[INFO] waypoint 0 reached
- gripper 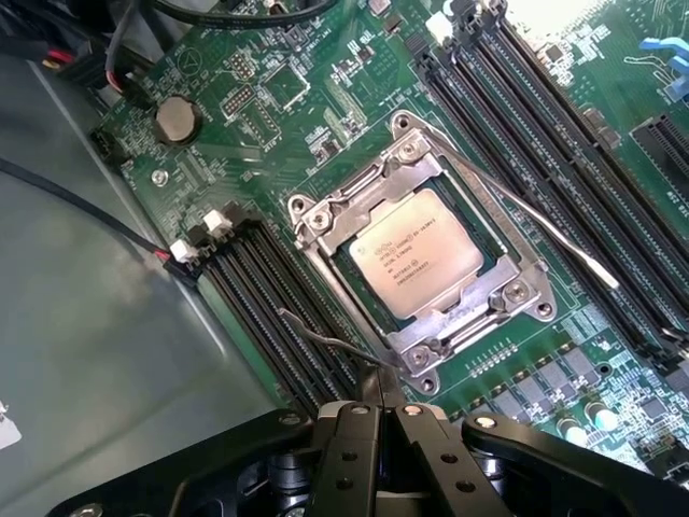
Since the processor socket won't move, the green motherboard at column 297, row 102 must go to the right in the image to meet it.
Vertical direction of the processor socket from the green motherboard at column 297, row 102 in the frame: down
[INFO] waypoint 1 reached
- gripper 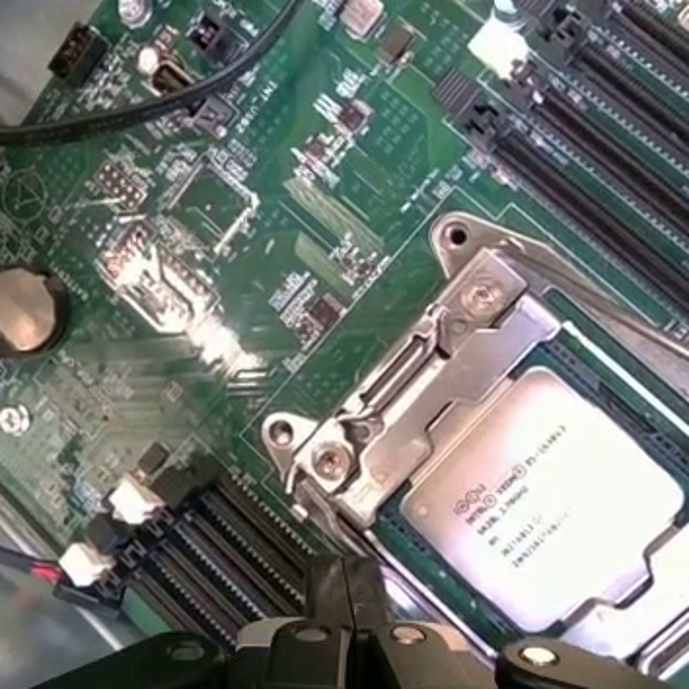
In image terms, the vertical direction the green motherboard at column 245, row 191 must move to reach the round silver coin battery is down.
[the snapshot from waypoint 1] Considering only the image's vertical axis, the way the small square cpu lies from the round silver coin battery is down.
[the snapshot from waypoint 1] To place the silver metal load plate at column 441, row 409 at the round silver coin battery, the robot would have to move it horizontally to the left in the image.
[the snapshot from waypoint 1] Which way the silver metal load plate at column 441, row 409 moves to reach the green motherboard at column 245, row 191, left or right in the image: left.
